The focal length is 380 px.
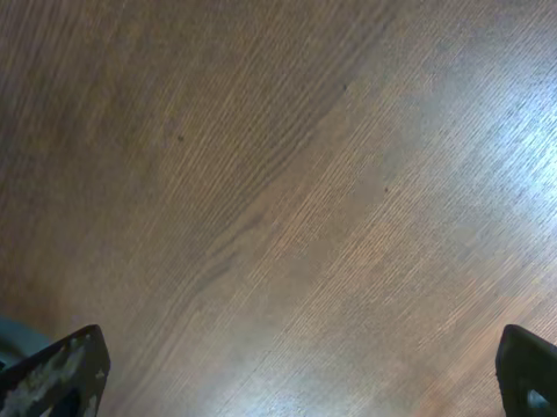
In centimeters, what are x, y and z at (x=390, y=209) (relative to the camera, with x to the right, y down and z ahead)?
(8.6, 0.0, 28.3)

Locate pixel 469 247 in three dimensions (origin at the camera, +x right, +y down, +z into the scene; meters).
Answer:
(0.152, 0.031, 0.288)

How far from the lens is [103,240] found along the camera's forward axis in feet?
1.02

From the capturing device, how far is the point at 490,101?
250mm

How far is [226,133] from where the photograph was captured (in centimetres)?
27.3

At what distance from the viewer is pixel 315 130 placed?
26.7 centimetres

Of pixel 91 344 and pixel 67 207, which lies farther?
pixel 67 207

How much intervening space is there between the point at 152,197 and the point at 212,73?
10.4 centimetres

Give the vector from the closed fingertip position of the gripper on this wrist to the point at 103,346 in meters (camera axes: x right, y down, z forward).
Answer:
(-0.050, 0.000, 0.001)

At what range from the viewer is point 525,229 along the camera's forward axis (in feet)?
0.92

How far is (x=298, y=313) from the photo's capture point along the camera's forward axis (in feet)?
1.05

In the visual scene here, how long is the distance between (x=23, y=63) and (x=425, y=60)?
27.3cm

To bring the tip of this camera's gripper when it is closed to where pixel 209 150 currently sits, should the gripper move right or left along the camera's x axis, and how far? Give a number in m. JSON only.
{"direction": "left", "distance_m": 0.056}

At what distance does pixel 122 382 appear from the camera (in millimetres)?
363

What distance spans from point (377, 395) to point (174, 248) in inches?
9.10

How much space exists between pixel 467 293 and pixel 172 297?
248mm

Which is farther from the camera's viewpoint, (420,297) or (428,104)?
(420,297)

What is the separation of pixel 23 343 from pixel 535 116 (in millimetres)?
442

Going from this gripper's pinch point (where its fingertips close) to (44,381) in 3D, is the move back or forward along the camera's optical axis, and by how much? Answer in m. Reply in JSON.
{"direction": "back", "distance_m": 0.019}

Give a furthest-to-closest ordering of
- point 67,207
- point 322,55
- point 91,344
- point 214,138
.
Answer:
point 67,207 → point 214,138 → point 322,55 → point 91,344

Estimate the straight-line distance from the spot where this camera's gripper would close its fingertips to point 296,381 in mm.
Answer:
283

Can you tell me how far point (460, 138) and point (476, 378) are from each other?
226 mm

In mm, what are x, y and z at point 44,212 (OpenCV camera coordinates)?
(-182, 3, 307)

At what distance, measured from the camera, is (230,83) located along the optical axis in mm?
261

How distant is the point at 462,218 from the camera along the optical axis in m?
0.28

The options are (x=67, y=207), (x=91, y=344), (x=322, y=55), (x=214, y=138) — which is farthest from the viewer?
(x=67, y=207)

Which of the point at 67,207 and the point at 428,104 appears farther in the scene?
the point at 67,207
